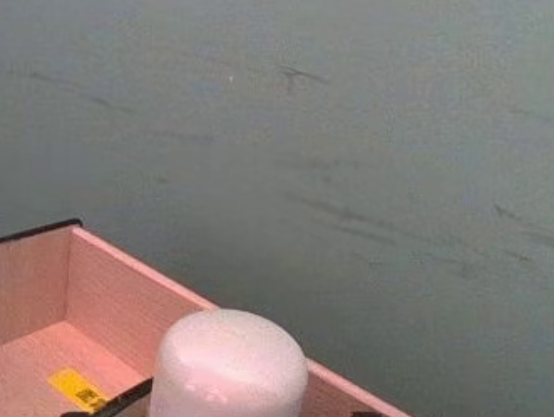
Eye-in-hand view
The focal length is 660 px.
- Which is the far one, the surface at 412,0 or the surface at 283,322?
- The surface at 283,322.
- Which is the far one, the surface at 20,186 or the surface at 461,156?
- The surface at 20,186.
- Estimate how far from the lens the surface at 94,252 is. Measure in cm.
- 30.4 cm.
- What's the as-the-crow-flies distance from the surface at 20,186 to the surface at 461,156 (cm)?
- 28.8 cm.
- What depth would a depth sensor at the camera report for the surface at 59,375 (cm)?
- 29.1 cm.
